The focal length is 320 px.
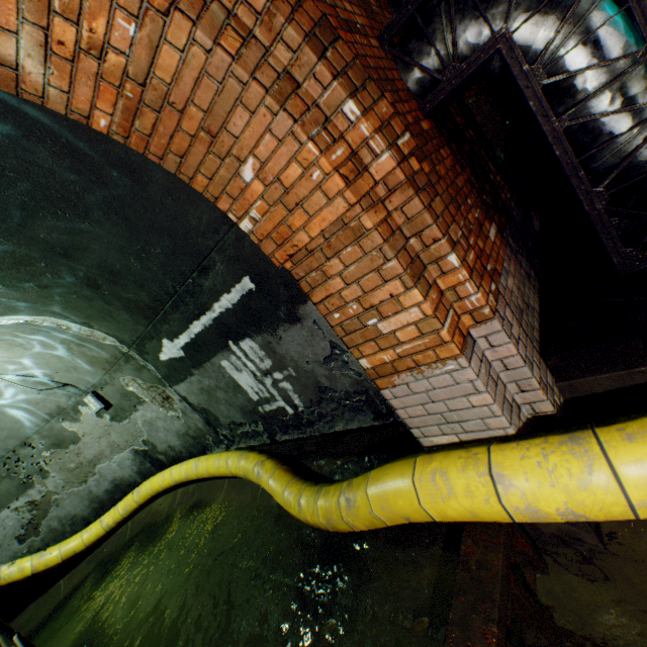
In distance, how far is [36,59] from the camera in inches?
50.4

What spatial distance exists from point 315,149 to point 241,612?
15.2 feet

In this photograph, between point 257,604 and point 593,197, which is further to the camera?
point 257,604

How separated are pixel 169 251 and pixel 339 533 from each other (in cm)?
343

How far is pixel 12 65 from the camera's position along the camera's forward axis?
1.28 meters

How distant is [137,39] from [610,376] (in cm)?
299

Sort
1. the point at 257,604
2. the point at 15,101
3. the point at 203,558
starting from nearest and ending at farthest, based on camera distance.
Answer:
the point at 15,101 → the point at 257,604 → the point at 203,558

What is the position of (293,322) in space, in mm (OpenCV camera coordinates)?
(-307, -5, 3328)

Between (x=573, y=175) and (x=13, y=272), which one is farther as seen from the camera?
(x=13, y=272)

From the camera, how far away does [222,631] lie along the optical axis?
11.6ft

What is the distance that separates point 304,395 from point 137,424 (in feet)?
16.5

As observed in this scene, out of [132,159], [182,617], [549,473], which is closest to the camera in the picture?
[549,473]

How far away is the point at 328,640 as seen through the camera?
8.96ft

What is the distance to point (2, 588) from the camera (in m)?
6.74

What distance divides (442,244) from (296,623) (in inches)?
142

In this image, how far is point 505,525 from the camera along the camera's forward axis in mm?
1878

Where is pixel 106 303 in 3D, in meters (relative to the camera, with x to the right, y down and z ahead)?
(-2.96, -0.27, 4.42)

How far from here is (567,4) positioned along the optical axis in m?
2.14

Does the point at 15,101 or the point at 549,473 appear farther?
the point at 15,101

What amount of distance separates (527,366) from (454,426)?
0.58 meters

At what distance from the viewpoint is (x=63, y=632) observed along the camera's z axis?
5883 mm

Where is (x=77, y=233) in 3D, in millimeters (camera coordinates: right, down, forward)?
(-2427, -892, 3189)

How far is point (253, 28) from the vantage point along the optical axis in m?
1.43
